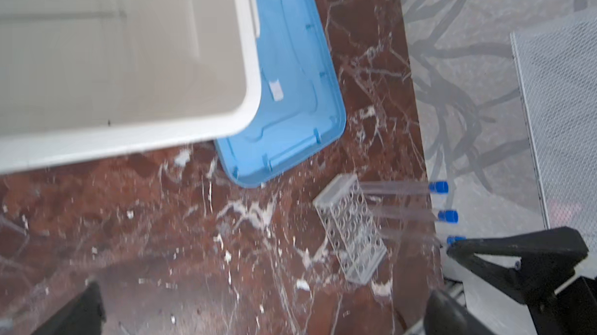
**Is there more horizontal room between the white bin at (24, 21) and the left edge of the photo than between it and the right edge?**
No.

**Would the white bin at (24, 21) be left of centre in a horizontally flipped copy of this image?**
No.

